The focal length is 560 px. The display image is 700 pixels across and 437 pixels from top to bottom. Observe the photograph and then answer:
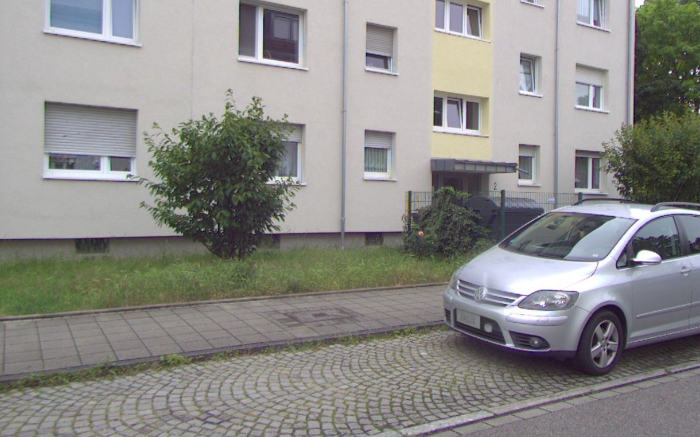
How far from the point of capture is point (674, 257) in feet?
20.3

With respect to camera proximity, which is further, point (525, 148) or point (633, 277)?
point (525, 148)

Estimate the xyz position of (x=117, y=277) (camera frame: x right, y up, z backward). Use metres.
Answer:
(-3.07, -0.75, -7.47)

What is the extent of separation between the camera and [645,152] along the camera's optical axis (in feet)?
53.4

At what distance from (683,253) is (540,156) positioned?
1233 centimetres

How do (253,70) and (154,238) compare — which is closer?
(154,238)

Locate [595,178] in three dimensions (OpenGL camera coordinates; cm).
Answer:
(872, 138, -2012)

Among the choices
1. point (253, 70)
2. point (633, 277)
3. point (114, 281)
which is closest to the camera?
point (633, 277)

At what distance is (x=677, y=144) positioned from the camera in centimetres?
1580

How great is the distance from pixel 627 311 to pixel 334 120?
378 inches

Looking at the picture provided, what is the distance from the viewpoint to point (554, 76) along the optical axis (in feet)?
60.4

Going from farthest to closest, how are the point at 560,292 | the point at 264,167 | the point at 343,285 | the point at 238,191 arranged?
the point at 264,167 → the point at 238,191 → the point at 343,285 → the point at 560,292

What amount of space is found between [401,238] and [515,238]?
5835 mm

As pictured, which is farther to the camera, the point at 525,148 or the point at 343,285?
the point at 525,148

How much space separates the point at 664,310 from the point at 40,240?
10.7m

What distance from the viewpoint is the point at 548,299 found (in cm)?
546

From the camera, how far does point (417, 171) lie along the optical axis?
1567 cm

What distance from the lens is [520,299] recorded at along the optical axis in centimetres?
541

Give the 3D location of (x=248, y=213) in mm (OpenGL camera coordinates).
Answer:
(-1716, 92, -9538)

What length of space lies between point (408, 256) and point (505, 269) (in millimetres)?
4927

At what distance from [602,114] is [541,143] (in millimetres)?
3344

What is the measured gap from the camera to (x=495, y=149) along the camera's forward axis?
56.3 feet

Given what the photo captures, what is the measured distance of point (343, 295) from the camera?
8025mm
